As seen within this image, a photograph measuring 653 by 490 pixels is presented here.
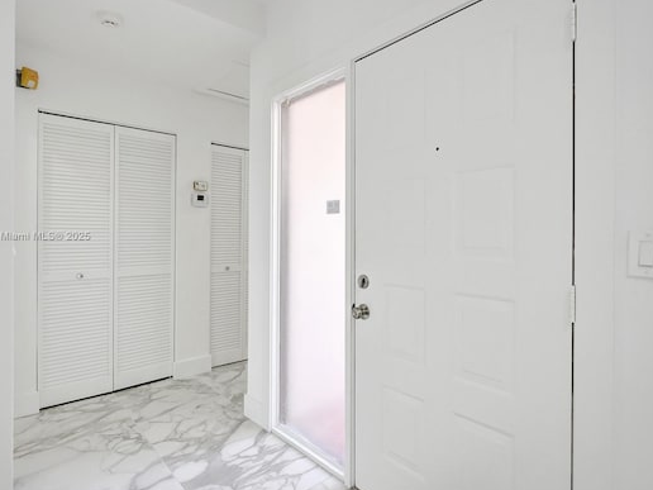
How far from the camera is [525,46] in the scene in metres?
1.21

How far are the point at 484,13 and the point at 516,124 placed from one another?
41 centimetres

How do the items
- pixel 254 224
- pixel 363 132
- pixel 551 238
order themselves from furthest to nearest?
pixel 254 224, pixel 363 132, pixel 551 238

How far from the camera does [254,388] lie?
101 inches

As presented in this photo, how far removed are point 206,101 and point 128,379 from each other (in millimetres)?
2321

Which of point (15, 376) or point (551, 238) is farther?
point (15, 376)

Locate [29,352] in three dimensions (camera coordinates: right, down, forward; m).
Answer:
(-1.94, 0.70, 2.65)

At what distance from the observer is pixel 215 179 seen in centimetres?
350

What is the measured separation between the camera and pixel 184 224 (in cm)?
331

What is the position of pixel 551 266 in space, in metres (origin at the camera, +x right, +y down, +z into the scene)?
(0.67, 0.06, 1.18)

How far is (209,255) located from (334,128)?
1.93 meters

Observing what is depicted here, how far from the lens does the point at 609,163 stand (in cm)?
105

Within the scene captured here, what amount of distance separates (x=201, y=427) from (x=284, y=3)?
2.56m

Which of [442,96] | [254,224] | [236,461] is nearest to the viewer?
[442,96]

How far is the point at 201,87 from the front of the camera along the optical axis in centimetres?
322

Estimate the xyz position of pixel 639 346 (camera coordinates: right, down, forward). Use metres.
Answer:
(0.81, 0.26, 1.02)

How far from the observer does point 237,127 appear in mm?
3614

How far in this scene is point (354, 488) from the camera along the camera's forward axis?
73.7 inches

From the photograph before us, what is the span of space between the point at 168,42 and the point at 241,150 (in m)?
1.27

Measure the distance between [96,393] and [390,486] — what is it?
2302 millimetres

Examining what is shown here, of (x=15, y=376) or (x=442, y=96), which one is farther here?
(x=15, y=376)

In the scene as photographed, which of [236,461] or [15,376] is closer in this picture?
[236,461]

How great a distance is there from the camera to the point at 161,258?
10.6 feet
